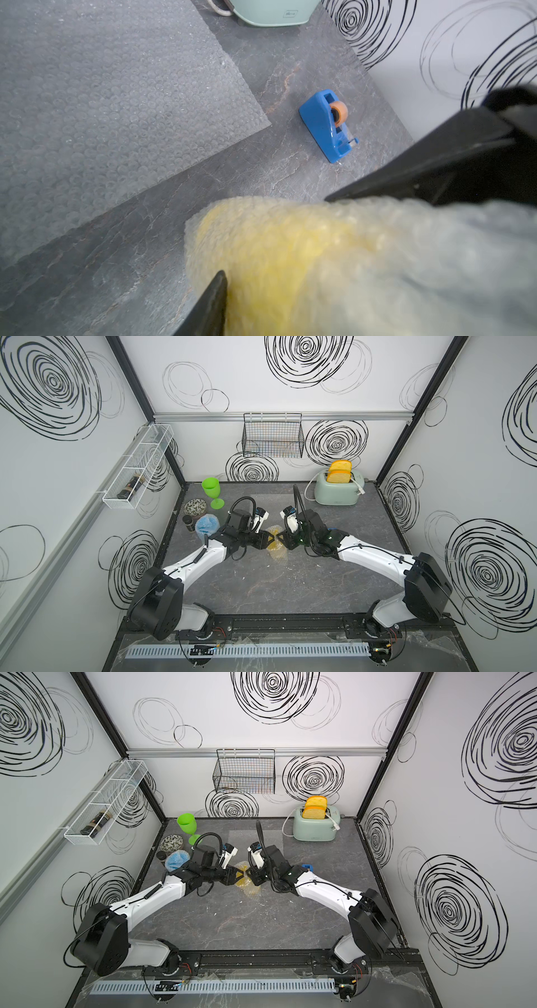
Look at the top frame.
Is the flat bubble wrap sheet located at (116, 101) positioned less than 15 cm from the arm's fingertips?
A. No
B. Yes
A
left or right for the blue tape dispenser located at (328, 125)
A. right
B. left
A
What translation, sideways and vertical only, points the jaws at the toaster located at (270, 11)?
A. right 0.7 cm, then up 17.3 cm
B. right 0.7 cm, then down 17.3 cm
A
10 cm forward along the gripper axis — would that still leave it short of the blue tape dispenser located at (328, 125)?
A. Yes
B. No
A
